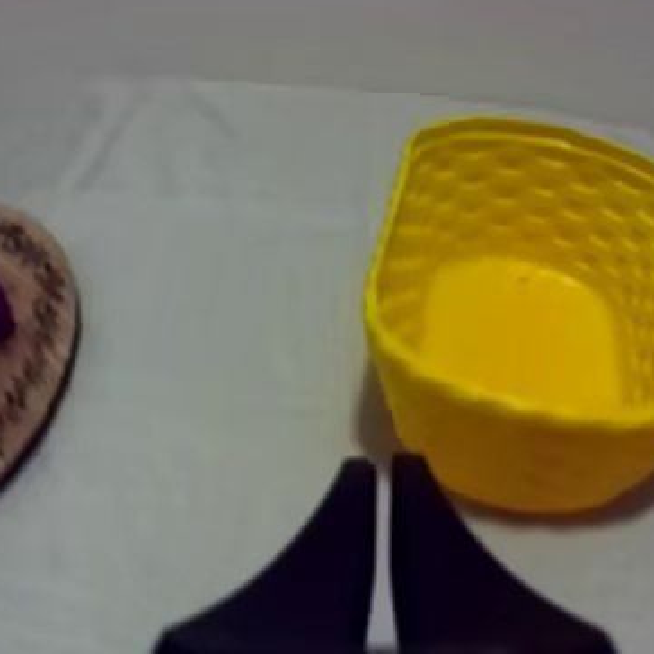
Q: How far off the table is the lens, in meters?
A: It's 0.314 meters up.
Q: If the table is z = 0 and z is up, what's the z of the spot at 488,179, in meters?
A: It's 0.066 meters up.
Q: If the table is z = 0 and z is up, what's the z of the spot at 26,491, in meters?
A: It's 0.000 meters up.
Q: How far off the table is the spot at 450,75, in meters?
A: It's 0.021 meters up.
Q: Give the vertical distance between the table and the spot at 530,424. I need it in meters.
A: Its height is 0.093 meters.
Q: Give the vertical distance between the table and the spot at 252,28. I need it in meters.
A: Its height is 0.054 meters.
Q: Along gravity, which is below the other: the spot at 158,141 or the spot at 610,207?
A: It's the spot at 158,141.
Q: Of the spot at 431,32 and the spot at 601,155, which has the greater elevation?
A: The spot at 601,155 is higher.
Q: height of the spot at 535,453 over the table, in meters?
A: It's 0.073 meters up.
